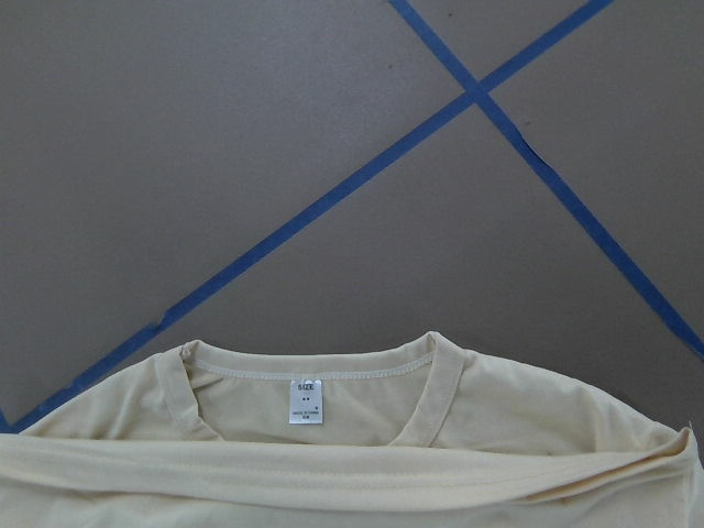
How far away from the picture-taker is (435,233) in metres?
0.327

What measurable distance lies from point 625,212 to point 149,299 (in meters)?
0.311

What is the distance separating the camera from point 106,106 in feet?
1.239

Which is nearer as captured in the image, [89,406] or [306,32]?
[89,406]

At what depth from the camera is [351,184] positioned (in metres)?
0.341

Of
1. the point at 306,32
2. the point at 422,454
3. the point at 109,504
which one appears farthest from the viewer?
the point at 306,32

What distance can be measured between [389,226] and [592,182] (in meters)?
0.129

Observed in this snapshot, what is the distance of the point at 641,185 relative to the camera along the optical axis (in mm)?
314

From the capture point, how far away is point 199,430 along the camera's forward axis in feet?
1.058

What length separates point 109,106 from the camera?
0.377 metres

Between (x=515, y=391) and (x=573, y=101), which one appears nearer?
(x=515, y=391)

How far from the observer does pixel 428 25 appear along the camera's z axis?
35.4 centimetres

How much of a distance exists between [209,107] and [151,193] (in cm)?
7.4

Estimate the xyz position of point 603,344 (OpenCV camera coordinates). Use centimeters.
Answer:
(14.8, 4.9, 30.1)

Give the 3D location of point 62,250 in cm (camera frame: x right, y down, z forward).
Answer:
(-20.5, -0.9, 35.8)

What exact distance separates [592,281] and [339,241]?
158 millimetres

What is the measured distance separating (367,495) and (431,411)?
0.062m

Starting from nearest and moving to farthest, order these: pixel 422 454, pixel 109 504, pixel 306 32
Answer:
pixel 422 454
pixel 109 504
pixel 306 32

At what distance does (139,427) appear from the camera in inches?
12.76

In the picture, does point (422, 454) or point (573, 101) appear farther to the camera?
point (573, 101)

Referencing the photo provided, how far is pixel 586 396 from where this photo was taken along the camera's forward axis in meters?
0.298

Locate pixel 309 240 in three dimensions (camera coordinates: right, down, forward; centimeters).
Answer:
(-2.9, -1.5, 33.7)

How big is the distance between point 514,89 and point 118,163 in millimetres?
281
